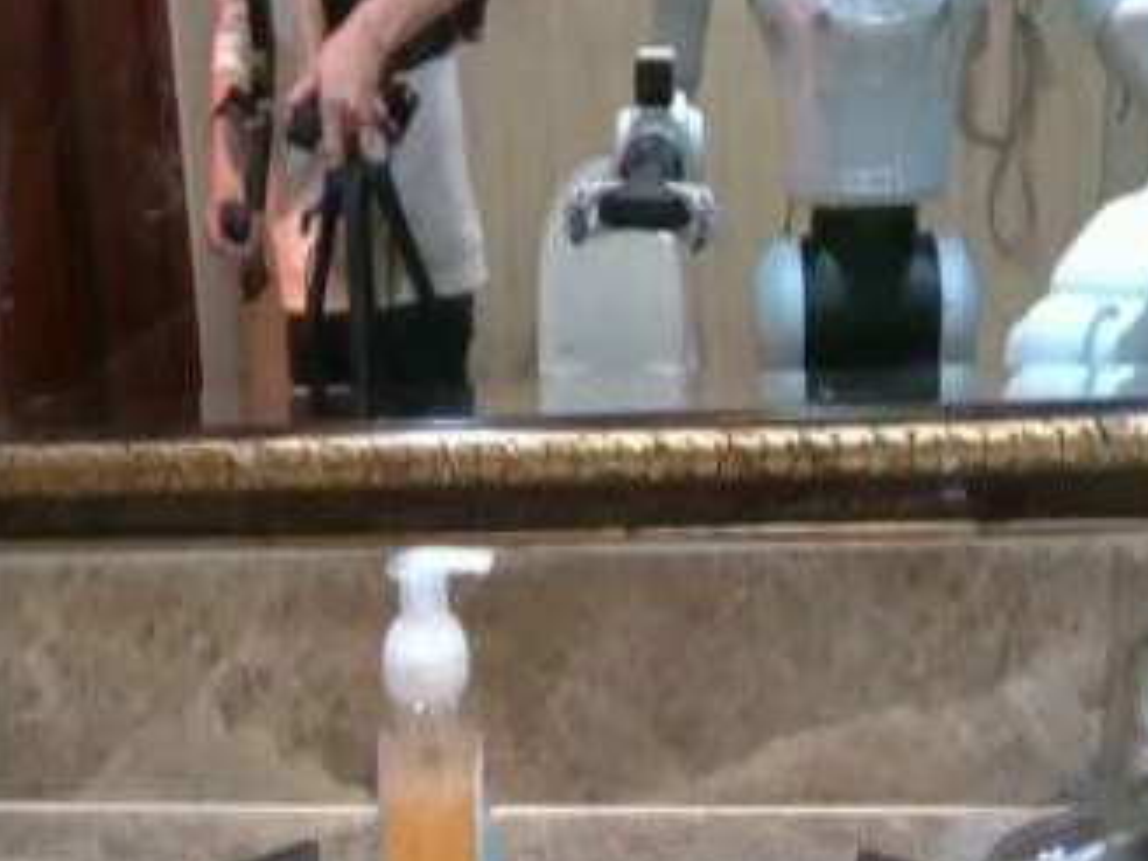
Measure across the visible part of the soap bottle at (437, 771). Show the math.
Physical span ≈ 4.7 cm
Edges: (379, 772), (480, 771)
Apparent span = √((480 - 379)² + (772 - 771)²) = 101 px
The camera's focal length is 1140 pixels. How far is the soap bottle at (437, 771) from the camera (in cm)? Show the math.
Distance = focal length · physical span / apparent span = 1140 · 4.7 / 101 = 53.0 cm
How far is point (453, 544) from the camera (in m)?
0.616
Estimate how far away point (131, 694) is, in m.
0.646
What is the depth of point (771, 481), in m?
0.589
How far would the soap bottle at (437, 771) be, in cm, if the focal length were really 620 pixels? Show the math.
Distance = focal length · physical span / apparent span = 620 · 4.7 / 101 = 28.9 cm
